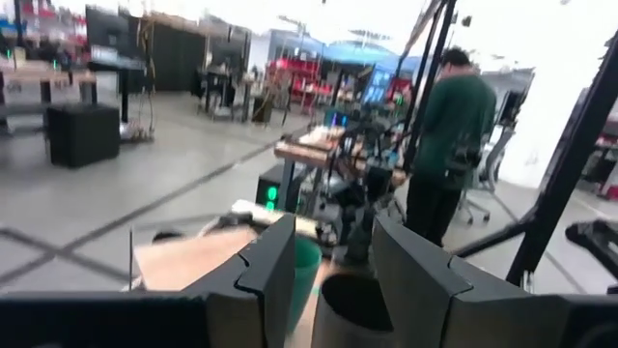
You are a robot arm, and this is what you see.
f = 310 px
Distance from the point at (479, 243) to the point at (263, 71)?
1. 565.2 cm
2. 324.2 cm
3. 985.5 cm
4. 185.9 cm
1
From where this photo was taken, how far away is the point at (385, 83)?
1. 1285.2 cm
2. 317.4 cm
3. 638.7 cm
2
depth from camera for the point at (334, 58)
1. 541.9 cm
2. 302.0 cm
1
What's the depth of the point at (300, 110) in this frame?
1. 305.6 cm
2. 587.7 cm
2
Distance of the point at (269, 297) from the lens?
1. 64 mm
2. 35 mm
1
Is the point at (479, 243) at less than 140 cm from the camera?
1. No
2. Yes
2
